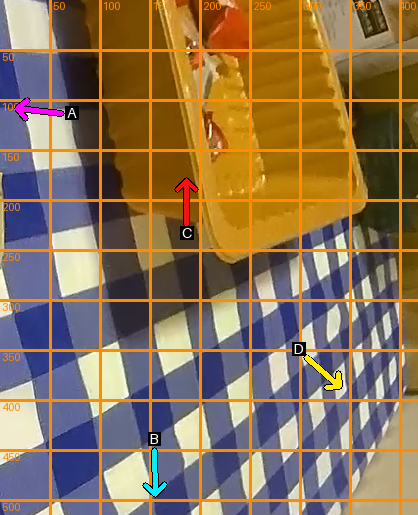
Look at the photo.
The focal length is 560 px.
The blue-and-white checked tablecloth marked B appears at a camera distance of 27.2 centimeters.
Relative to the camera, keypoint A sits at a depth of 22.5 centimeters.
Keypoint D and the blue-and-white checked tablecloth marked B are 26.4 centimeters apart.
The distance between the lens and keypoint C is 23.5 centimeters.
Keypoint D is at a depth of 49.4 centimeters.
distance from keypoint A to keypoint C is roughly 7.8 centimeters
